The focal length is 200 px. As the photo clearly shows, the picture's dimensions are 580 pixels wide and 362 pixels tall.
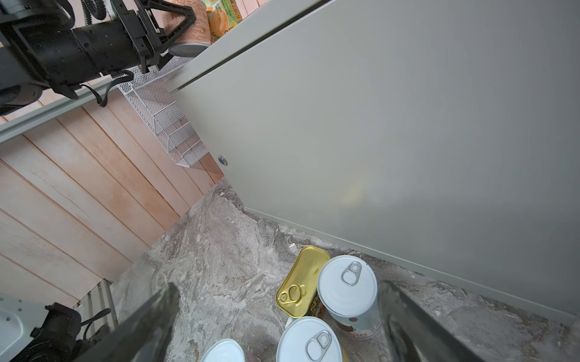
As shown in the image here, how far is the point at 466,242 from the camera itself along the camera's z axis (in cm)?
21.1

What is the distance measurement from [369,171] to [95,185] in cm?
75.8

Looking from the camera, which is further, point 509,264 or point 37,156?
point 37,156

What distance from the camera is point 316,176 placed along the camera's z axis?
0.960ft

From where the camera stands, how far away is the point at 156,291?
49.4 centimetres

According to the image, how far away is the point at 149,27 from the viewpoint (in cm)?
27.4

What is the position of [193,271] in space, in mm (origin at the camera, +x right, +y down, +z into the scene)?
(-199, 213, 490)

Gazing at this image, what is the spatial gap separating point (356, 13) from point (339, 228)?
0.278 m

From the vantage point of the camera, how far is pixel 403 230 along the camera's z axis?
0.838 ft

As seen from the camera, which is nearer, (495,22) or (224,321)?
(495,22)

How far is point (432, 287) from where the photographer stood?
268 mm

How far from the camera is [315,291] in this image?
28.2 centimetres

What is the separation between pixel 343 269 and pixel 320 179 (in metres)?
0.119

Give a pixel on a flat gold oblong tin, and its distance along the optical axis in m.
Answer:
(302,281), 0.301 m

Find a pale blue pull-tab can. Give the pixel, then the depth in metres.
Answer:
[346, 286], 0.257 metres

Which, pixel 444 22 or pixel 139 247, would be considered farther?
pixel 139 247

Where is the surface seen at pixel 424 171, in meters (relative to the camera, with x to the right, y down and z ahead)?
(0.140, -0.005, 0.190)

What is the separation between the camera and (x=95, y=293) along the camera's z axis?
0.604 m

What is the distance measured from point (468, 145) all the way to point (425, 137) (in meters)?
0.029
